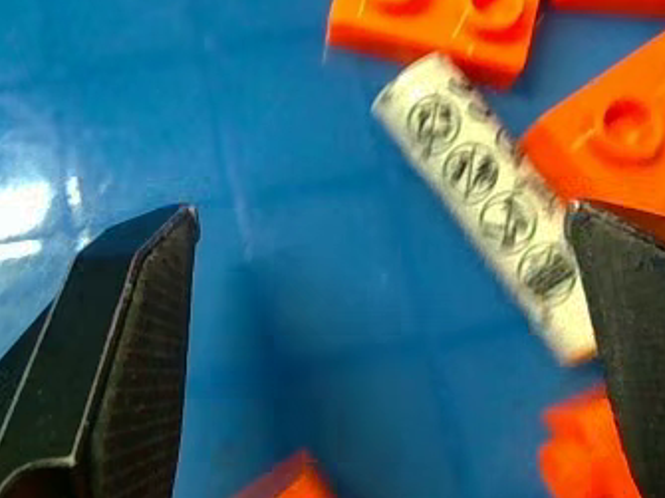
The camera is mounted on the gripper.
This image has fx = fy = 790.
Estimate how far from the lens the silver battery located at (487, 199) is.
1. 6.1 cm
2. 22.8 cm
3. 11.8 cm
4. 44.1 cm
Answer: 3
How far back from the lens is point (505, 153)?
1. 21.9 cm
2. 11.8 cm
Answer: 2
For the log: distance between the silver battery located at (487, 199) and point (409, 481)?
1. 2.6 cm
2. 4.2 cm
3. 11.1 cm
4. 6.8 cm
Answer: 2
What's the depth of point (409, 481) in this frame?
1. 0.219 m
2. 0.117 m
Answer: 2
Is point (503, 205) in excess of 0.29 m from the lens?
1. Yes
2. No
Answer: 2
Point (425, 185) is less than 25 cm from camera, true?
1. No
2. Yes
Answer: 2
